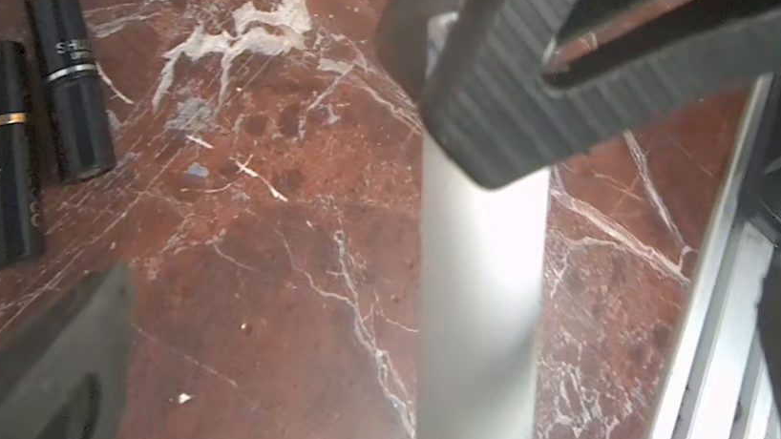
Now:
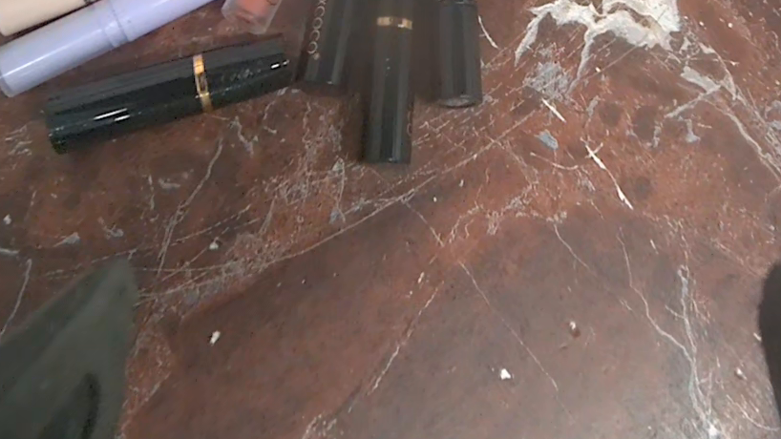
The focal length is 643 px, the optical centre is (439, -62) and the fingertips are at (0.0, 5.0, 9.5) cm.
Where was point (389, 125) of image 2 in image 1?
[13, 225]
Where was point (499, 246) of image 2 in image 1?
[162, 287]
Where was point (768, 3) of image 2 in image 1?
out of view
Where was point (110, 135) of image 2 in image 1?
out of view
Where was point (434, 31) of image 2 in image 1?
[52, 114]
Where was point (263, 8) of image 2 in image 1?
out of view
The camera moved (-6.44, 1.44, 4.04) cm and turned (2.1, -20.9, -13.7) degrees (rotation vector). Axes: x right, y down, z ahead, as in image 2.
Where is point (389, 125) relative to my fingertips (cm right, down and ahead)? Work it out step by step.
Match in image 1: (13, 225)
Lens distortion: small
Without the rotation = (13, 225) rotated by (-2.1, 20.9, 13.7) degrees = (243, 137)
Disparity in x = 243 − 389 = -146 px
Pixels from centre = 243 − 439 = -196 px
Depth = (focal length × move right − pixels from centre × move ahead) / disparity = (643 × (-6.44) − (-196) × 4.04) / (-146) = (-4140.92 − (-791.84)) / (-146) = -3349.08 / (-146) = 22.9 cm
Right of the camera ≈ -1.8 cm
Down from the camera ≈ 6.3 cm
Offset = (right, down, depth) − fingertips = (-1.8, 6.3, 22.9) − (0.0, 5.0, 9.5) = (-1.8, 1.3, 13.4) cm
Is that point where the fingertips would close? no
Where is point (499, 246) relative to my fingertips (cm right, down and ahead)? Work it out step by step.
Match in image 1: (162, 287)
Lens distortion: small
Without the rotation = (162, 287) rotated by (-2.1, 20.9, 13.7) degrees = (338, 238)
Disparity in x = 338 − 499 = -161 px
Pixels from centre = 338 − 439 = -101 px
Depth = (focal length × move right − pixels from centre × move ahead) / disparity = (643 × (-6.44) − (-101) × 4.04) / (-161) = (-4140.92 − (-408.04)) / (-161) = -3732.88 / (-161) = 23.2 cm
Right of the camera ≈ 2.2 cm
Down from the camera ≈ 10.4 cm
Offset = (right, down, depth) − fingertips = (2.2, 10.4, 23.2) − (0.0, 5.0, 9.5) = (2.2, 5.4, 13.7) cm
Is that point where the fingertips would close? no
